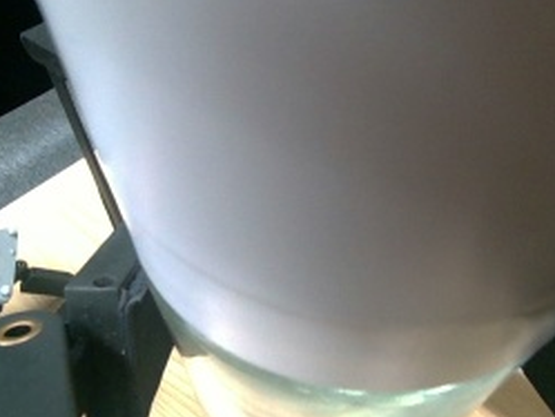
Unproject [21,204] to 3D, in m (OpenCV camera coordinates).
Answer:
(-0.255, -0.005, 0.484)

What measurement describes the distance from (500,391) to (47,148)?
1.407m

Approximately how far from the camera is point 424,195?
0.137 ft

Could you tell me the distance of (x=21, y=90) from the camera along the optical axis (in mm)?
1212

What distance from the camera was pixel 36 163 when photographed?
4.613 ft

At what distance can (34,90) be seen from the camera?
1240 mm

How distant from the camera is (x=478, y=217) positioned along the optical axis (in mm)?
43

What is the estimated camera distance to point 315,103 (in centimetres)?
3.8

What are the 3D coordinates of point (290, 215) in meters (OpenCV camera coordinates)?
(0.001, 0.001, 0.046)

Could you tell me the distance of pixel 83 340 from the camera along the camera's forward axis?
2.80 inches

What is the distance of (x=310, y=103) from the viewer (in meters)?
0.038

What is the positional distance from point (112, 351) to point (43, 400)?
17 mm

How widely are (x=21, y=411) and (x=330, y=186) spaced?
0.042 m

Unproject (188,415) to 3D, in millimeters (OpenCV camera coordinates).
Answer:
(-63, 147, 348)

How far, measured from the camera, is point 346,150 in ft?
0.132

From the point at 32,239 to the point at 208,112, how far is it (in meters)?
0.471
